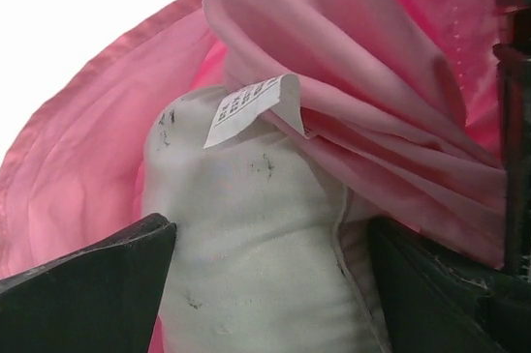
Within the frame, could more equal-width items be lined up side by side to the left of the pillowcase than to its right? yes
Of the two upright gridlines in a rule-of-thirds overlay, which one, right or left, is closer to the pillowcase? right
